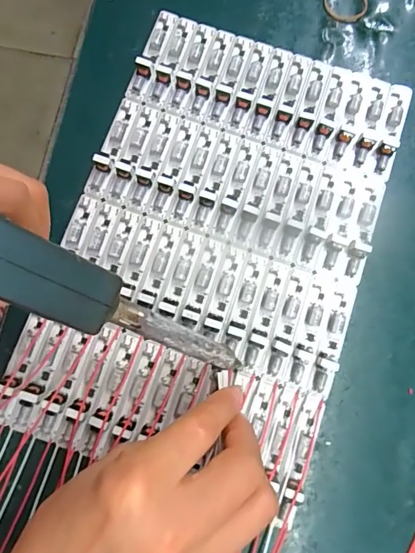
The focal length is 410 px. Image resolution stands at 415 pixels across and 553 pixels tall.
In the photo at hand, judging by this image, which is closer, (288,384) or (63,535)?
(63,535)

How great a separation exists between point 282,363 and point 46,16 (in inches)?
47.52

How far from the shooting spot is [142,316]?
200 mm

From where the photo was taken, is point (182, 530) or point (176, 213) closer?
point (182, 530)

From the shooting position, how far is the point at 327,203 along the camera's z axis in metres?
0.271

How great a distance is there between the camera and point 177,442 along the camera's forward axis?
20.0 centimetres

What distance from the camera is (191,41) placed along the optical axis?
0.285m

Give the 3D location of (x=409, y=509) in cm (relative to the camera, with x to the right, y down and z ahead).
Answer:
(12.1, 13.7, 26.2)

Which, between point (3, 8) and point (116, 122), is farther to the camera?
point (3, 8)

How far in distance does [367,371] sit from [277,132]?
0.550 feet

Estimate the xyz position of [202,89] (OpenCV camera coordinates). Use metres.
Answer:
(-0.003, -0.131, 0.275)

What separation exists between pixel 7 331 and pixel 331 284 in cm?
21.1

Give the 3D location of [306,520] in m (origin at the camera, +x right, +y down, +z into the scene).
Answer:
(0.059, 0.143, 0.264)

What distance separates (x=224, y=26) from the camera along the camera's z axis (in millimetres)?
286

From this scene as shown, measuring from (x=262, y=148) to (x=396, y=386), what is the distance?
0.178 meters

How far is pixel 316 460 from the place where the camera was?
10.44 inches

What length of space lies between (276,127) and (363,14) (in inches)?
4.46

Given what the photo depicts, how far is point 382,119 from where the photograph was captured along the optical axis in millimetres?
273

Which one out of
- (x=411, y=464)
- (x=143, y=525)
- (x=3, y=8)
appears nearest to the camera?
(x=143, y=525)

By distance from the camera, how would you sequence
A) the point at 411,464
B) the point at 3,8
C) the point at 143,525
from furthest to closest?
the point at 3,8
the point at 411,464
the point at 143,525

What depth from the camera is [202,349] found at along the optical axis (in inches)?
8.71

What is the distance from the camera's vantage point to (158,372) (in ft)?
0.885

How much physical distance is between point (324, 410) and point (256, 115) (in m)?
0.197
